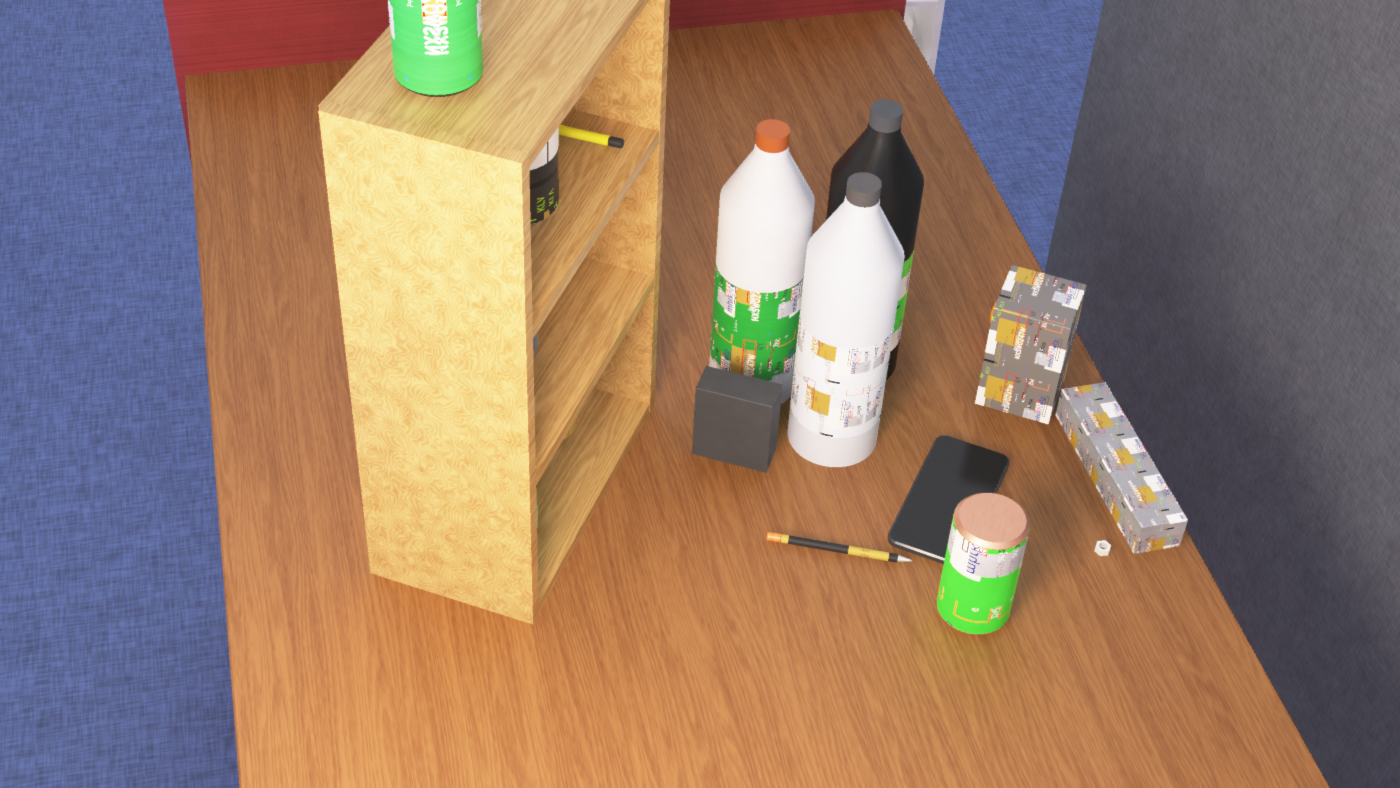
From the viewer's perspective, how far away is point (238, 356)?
6.370 ft

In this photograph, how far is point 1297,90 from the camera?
210.1cm

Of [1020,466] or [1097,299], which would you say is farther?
[1097,299]

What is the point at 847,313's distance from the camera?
173.0 centimetres

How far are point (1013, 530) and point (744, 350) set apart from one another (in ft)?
1.14

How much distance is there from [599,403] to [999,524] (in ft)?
1.45

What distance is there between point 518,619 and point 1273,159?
1.04 meters

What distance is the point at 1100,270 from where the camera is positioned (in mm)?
2678

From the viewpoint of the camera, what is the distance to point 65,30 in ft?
13.17

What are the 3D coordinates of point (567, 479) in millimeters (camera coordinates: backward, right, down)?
(-1820, -125, 81)

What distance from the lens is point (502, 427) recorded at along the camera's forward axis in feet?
5.08

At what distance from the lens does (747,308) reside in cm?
182.6

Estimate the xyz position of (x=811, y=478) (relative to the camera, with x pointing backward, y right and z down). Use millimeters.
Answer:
(-1853, 107, 81)

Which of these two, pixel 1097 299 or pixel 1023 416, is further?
pixel 1097 299

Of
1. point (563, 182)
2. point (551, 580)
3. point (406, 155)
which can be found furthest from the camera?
point (551, 580)

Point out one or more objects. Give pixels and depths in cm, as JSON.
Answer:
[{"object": "box", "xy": [1121, 468], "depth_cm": 182.9}, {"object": "phone", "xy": [941, 494], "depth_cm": 183.4}]

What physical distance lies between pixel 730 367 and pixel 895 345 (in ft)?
0.57

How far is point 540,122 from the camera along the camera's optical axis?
1395mm
